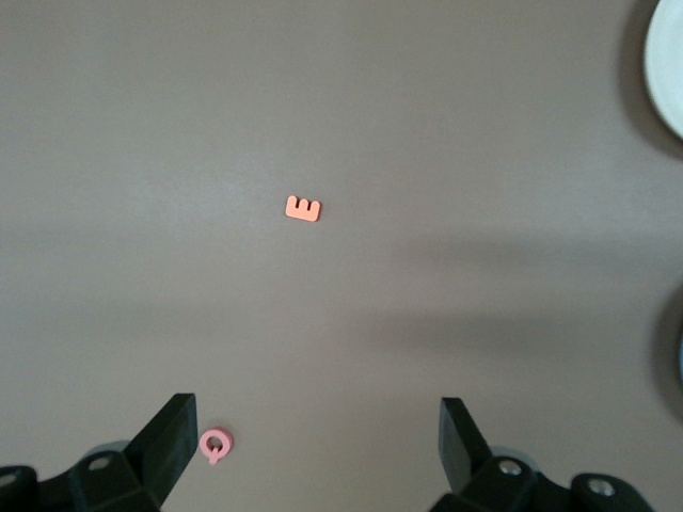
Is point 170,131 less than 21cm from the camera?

Nope.

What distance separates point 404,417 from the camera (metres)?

About 0.425m.

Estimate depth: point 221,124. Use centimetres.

About 40.7cm.

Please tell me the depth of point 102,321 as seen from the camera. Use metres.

About 0.434m.

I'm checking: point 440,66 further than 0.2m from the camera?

Yep.

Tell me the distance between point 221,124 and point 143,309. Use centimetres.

About 20.7cm.

